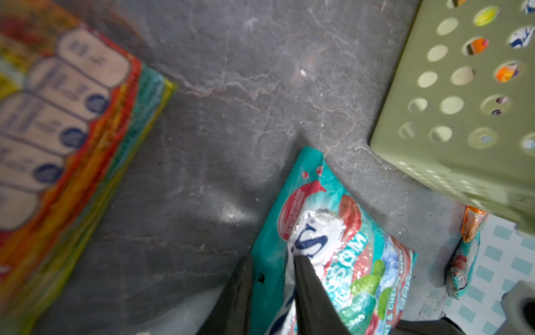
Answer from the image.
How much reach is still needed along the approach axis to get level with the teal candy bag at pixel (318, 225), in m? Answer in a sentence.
The approach-axis offset between the TCP and the teal candy bag at pixel (318, 225) is 0.007 m.

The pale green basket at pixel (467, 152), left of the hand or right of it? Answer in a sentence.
The pale green basket at pixel (467, 152) lies to the gripper's right.

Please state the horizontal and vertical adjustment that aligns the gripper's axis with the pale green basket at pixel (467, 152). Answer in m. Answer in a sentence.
It's 0.092 m to the right and 0.052 m up in the gripper's frame.

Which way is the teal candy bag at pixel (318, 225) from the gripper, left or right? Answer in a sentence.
To center on the teal candy bag at pixel (318, 225), the arm must translate right.

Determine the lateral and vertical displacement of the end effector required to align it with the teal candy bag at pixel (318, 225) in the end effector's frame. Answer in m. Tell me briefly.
Go 0.024 m to the right and 0.020 m up.

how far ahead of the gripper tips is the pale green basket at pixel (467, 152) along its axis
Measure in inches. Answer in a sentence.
The fingertips would draw even with the pale green basket at pixel (467, 152) after a forward move of 0.7 in.

